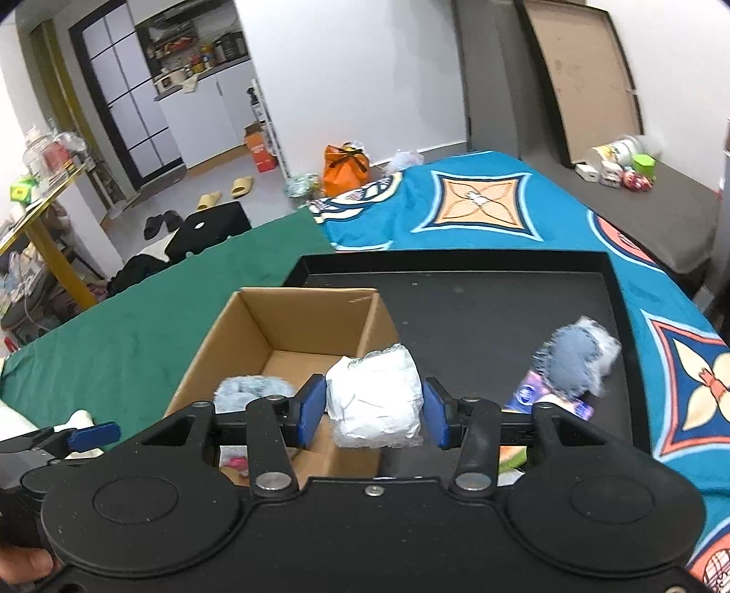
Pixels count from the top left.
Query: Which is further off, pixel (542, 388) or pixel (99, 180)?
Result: Pixel (99, 180) is further.
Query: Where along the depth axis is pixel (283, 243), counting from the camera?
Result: Around 21.8 inches.
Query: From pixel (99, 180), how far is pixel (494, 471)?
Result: It's about 133.3 inches.
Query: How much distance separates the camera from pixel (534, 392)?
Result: 10.5 inches from the camera.
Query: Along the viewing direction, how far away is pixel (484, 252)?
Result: Depth: 15.4 inches.
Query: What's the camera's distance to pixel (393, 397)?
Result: 4.8 inches, roughly.
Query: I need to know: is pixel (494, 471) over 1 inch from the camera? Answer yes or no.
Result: Yes
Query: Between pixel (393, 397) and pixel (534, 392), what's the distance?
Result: About 7.9 inches.
